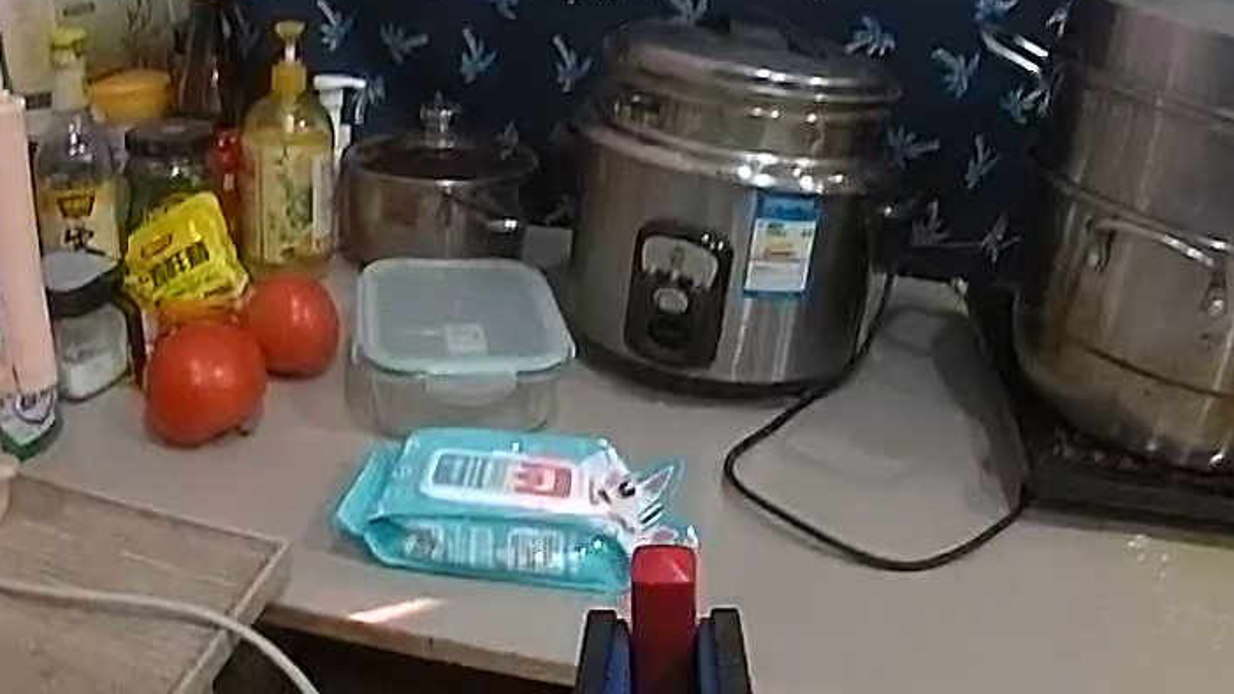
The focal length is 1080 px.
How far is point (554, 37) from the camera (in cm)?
103.3
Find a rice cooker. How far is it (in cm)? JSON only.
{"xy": [732, 222], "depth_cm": 75.4}
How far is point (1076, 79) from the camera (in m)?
0.697
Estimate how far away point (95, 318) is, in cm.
69.9
